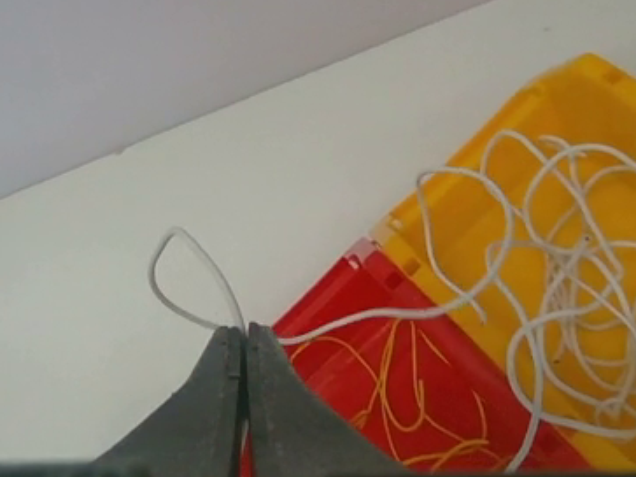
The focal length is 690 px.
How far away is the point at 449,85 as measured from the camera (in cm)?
41.9

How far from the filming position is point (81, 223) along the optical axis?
0.513 metres

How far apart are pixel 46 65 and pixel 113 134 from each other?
8.1cm

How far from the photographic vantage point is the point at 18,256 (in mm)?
531

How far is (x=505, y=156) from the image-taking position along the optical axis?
345 mm

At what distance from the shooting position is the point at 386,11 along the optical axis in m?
0.430

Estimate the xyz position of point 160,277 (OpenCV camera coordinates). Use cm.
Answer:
(-10.8, 2.7, 45.9)

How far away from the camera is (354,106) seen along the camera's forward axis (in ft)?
1.452

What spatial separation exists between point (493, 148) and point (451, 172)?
0.89 inches

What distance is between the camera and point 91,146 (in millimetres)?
519

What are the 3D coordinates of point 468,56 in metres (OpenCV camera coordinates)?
(0.089, -0.108, 0.422)

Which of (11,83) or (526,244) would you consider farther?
(11,83)

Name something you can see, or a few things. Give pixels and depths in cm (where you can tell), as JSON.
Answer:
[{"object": "red bin", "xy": [339, 313], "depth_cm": 35.4}, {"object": "yellow bin", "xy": [635, 93], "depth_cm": 28.9}, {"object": "thin white cable", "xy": [151, 272]}]

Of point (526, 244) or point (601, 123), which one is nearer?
point (601, 123)

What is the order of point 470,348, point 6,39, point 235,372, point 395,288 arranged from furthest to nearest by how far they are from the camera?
point 6,39 > point 395,288 > point 470,348 > point 235,372

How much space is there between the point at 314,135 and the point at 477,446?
0.220 metres

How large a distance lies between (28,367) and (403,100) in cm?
32.2

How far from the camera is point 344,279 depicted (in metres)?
0.347
